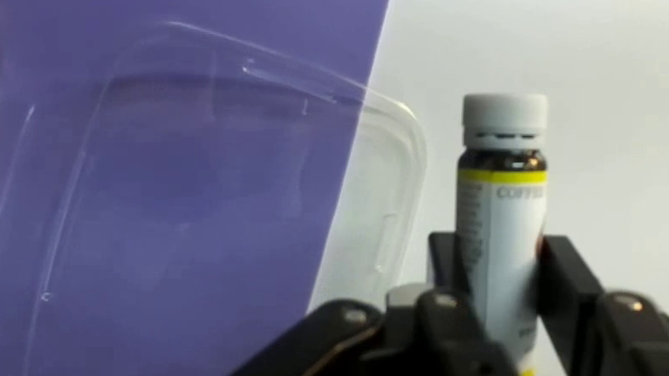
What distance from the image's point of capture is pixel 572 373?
0.137 meters

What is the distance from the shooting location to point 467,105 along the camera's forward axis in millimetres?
163

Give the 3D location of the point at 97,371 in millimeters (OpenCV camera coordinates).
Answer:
(-105, 82, 287)

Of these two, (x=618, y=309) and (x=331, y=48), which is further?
(x=331, y=48)

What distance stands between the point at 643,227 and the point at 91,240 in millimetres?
254

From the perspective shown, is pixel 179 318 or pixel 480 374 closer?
pixel 480 374

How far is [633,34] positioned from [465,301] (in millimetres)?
213

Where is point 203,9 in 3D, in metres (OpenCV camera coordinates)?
(-0.055, -0.075, 0.274)

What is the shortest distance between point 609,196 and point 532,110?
6.22 inches

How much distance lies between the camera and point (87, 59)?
27.4 centimetres

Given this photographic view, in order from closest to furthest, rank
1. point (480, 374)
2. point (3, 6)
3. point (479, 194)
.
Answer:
point (480, 374)
point (479, 194)
point (3, 6)

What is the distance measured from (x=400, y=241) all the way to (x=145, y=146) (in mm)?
120

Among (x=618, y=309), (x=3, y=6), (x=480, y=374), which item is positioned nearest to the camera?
(x=480, y=374)

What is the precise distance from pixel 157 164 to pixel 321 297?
93 mm

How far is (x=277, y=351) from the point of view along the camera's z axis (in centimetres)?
10.9

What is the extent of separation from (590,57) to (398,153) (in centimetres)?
9.9

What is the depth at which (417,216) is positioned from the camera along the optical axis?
0.286m

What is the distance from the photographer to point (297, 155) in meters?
0.282

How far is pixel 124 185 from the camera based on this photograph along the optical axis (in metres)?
0.280

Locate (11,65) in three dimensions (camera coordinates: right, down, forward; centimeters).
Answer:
(-13.2, -5.0, 27.3)

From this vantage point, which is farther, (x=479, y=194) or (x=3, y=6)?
(x=3, y=6)

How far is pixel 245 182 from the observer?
0.282 metres

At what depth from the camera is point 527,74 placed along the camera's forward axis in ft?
0.922
